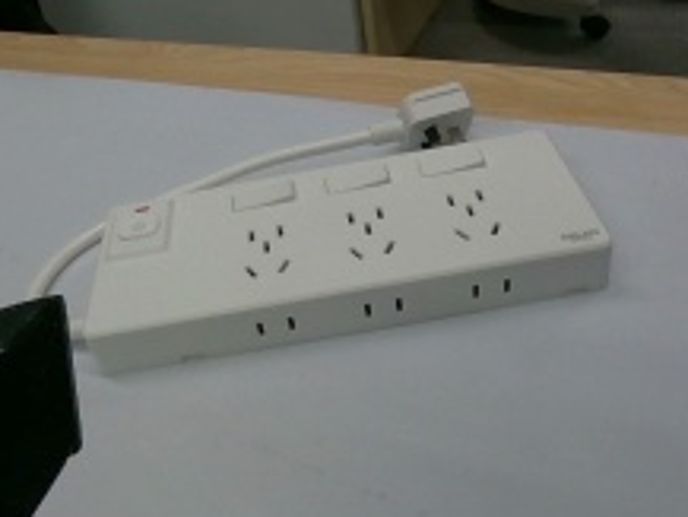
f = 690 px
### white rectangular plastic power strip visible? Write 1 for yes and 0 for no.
1

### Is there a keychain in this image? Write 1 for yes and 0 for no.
0

